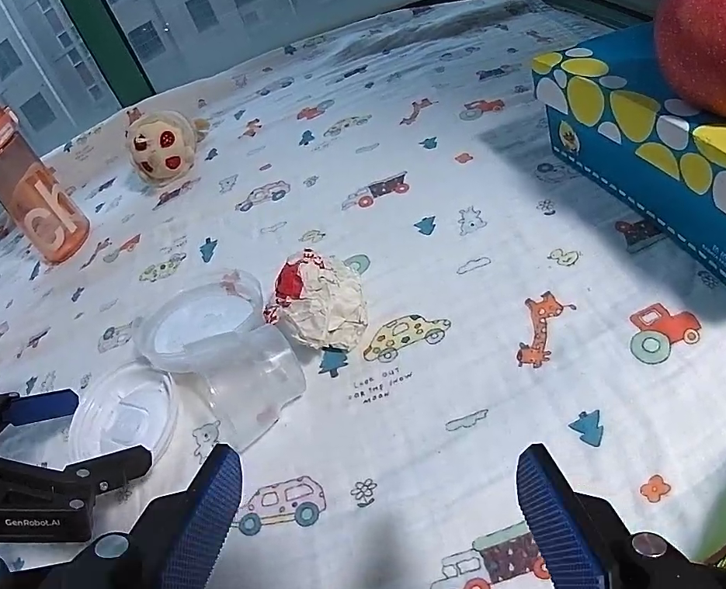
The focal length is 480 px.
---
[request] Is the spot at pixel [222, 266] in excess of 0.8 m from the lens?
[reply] no
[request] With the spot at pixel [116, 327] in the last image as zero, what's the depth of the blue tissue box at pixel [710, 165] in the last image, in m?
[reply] -0.186
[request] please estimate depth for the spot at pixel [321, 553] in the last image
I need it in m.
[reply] 0.198
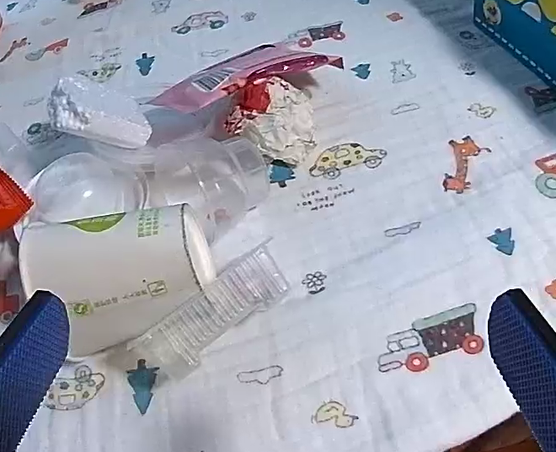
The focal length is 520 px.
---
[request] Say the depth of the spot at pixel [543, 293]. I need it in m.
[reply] 0.255
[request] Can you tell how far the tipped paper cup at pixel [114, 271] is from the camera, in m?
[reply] 0.228
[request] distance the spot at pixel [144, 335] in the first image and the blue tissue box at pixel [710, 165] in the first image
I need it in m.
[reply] 0.388
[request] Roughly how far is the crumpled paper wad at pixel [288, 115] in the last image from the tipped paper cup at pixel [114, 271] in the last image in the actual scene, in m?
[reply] 0.149
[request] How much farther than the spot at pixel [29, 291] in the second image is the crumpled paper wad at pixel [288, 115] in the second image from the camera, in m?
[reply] 0.090
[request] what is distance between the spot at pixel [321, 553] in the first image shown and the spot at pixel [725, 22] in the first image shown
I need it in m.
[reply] 0.317
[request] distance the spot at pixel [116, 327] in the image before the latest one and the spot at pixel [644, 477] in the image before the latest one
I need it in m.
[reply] 0.391
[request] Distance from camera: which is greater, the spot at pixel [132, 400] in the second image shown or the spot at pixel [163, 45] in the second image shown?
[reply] spot at pixel [163, 45] in the second image shown
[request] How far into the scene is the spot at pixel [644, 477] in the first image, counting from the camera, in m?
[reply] 0.170
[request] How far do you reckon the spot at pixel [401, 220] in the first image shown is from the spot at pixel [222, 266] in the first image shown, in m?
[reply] 0.147
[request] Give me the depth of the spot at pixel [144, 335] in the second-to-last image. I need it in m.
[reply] 0.345
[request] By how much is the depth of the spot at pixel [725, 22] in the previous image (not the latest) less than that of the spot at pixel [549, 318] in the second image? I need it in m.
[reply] 0.098
